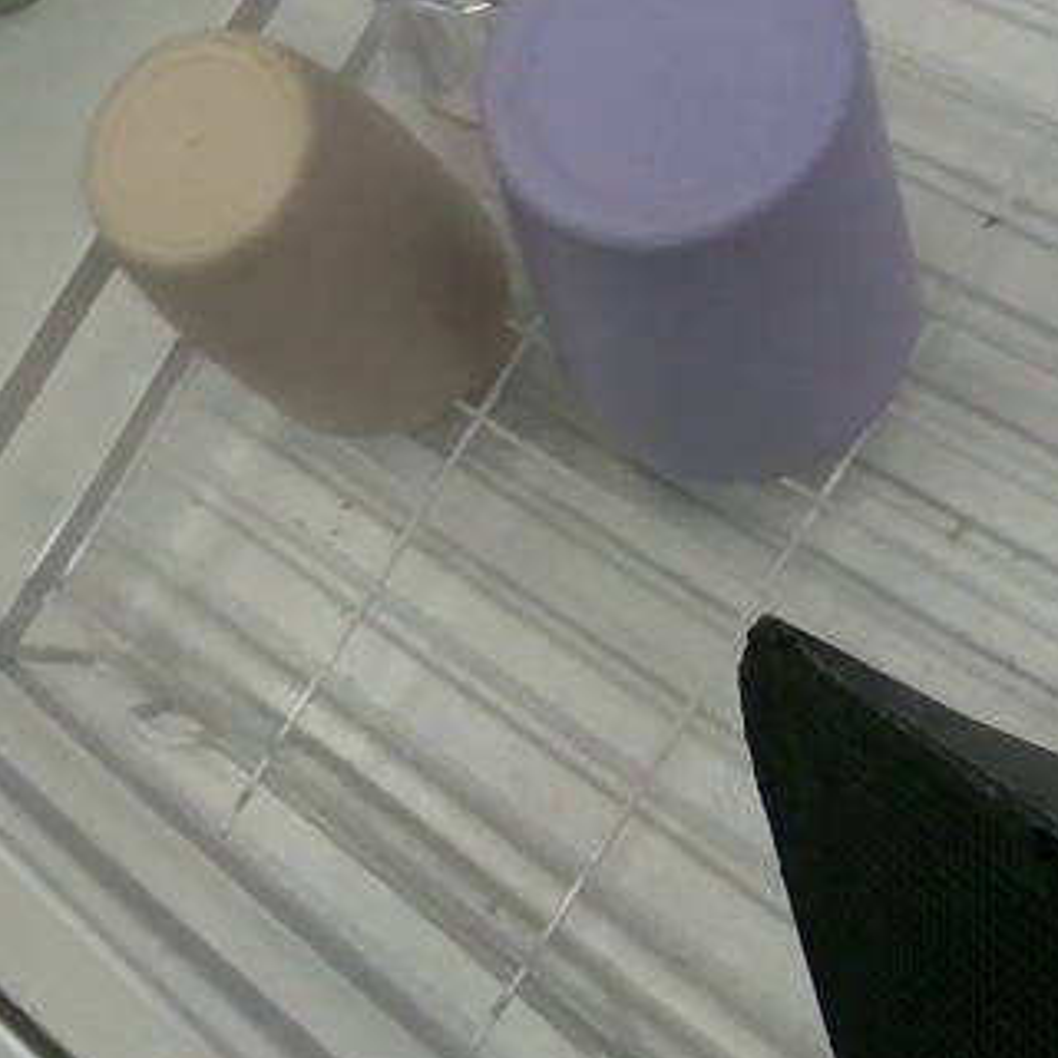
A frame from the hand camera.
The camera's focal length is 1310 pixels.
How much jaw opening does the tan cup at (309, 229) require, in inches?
2.6 inches

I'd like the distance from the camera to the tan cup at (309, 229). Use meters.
0.258 meters

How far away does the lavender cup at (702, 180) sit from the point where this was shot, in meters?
0.198 meters

